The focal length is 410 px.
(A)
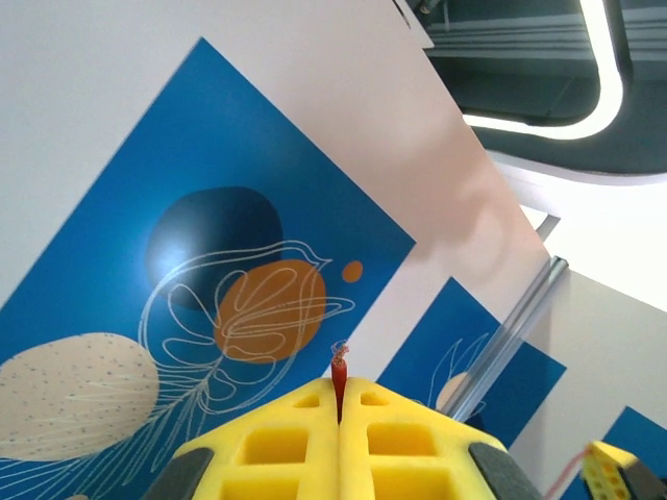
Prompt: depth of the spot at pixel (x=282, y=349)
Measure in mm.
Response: 580 millimetres

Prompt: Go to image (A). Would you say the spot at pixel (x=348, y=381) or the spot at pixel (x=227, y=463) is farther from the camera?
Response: the spot at pixel (x=348, y=381)

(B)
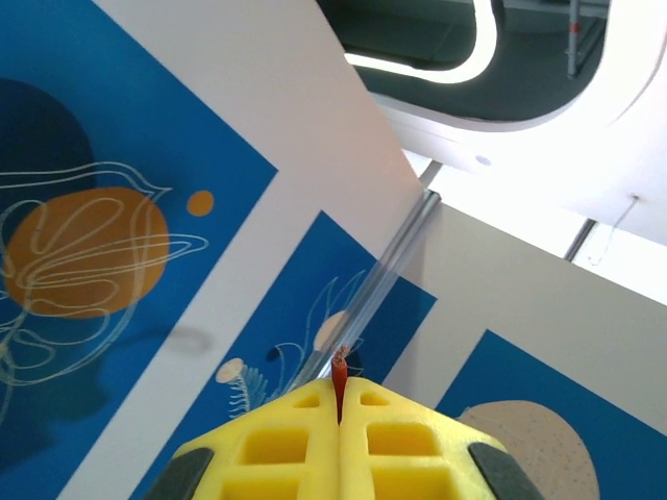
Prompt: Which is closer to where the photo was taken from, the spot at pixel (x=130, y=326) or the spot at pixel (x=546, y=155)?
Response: the spot at pixel (x=130, y=326)

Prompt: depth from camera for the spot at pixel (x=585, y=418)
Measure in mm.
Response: 662 millimetres

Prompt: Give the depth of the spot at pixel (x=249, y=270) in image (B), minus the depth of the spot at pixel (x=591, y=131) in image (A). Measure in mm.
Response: -1552 millimetres

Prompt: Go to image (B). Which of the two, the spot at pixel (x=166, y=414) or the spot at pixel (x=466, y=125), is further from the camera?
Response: the spot at pixel (x=466, y=125)

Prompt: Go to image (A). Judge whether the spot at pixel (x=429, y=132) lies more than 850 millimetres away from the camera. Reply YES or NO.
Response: NO

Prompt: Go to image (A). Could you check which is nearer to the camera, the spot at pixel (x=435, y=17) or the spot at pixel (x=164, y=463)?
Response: the spot at pixel (x=164, y=463)

